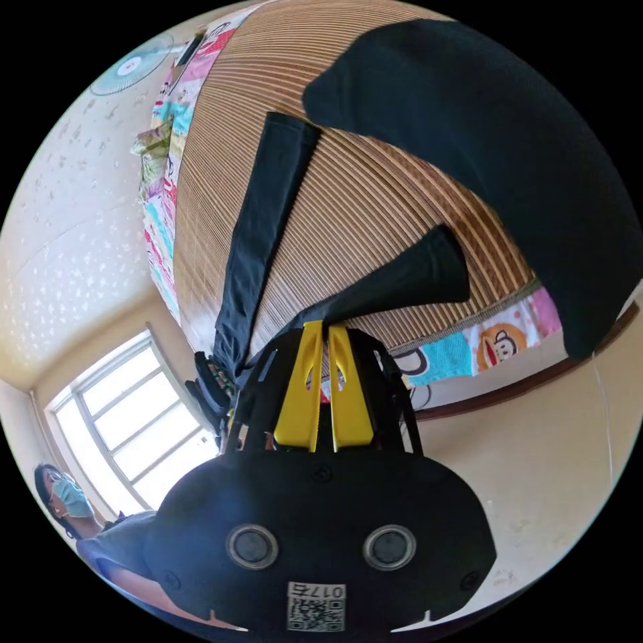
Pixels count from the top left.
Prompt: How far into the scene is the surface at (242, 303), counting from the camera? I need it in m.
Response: 0.495

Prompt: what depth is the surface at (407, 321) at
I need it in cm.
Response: 25.2

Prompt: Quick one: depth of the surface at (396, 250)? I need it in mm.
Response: 206

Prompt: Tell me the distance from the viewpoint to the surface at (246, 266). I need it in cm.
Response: 40.2

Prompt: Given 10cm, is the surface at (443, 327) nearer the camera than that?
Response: no

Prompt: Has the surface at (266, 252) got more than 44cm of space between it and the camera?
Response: no

